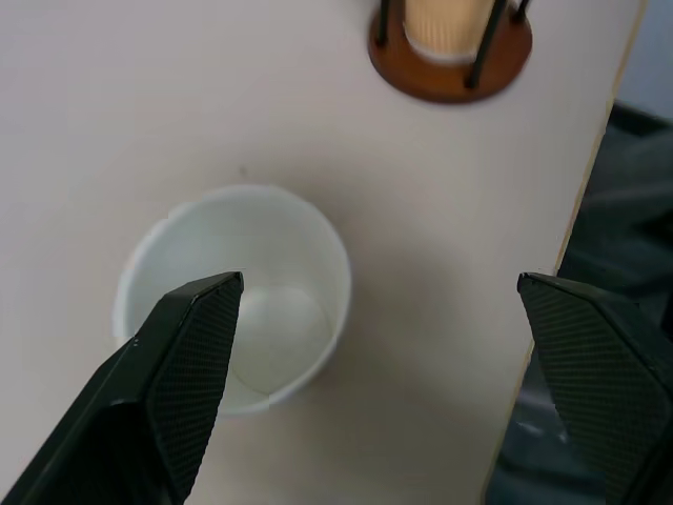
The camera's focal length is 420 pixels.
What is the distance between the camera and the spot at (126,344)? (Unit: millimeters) It's about 68 millimeters away.
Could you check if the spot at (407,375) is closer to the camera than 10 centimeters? no
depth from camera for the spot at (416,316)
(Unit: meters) The spot at (416,316) sits about 0.21 meters away.
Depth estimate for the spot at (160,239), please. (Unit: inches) About 6 inches.
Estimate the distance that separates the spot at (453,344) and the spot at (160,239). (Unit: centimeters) Straight line: 14 centimeters.
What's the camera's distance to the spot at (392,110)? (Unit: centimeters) Maybe 25 centimeters.
